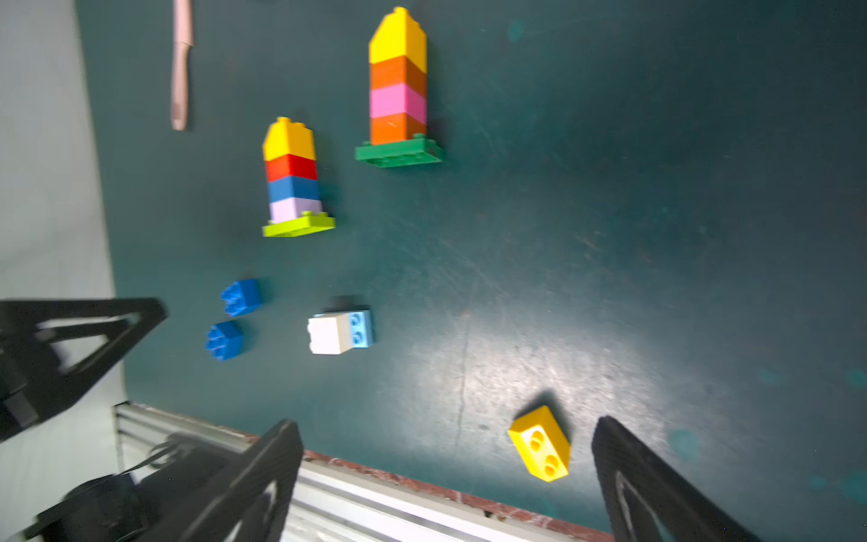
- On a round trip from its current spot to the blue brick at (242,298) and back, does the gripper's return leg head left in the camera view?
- No
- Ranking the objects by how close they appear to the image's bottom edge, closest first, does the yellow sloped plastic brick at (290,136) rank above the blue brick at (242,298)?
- No
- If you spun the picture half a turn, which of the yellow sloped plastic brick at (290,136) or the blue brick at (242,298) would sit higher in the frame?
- The blue brick
